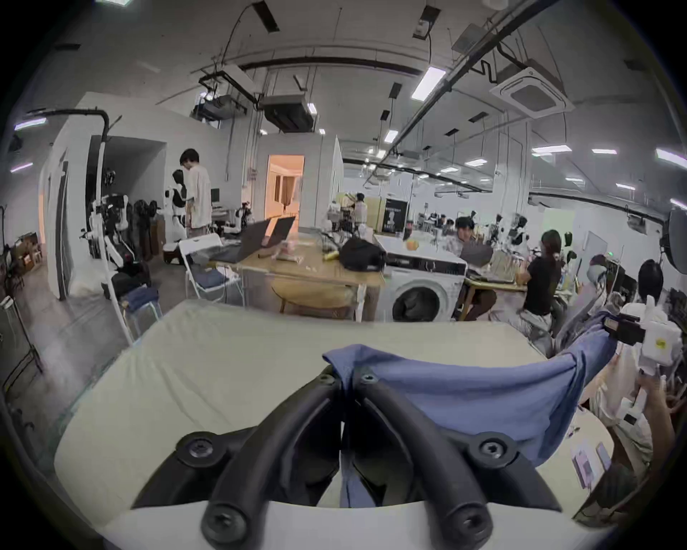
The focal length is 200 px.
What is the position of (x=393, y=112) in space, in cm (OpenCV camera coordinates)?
(177.1, -584.7, 565.0)

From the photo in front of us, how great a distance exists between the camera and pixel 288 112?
3.693 metres

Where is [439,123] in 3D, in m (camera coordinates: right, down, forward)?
(3.693, -5.847, 5.823)

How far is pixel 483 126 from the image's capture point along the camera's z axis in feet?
15.647

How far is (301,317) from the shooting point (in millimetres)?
954

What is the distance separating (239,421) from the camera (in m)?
0.398

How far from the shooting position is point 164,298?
1.805 m

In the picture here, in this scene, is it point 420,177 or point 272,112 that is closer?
point 272,112

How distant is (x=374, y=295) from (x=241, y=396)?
1.027 metres

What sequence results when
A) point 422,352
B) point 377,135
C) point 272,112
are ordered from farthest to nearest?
1. point 377,135
2. point 272,112
3. point 422,352

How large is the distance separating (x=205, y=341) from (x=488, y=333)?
1381mm

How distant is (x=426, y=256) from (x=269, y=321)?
3.223 feet

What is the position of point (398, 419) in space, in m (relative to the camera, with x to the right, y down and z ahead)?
(0.021, 0.055, 0.064)

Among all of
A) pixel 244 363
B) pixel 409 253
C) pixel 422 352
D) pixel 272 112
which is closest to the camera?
pixel 244 363

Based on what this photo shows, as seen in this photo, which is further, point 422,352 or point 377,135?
point 377,135

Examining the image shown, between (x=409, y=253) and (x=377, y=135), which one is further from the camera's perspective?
(x=377, y=135)

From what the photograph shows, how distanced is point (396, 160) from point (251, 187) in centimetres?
552.9

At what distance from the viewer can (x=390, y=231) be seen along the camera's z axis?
24.565ft

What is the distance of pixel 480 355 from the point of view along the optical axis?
756 millimetres

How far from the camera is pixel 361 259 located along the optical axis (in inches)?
44.50

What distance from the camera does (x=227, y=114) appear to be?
3.592 meters

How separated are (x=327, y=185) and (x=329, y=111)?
10.799 ft

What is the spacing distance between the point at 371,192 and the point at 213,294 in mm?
7046
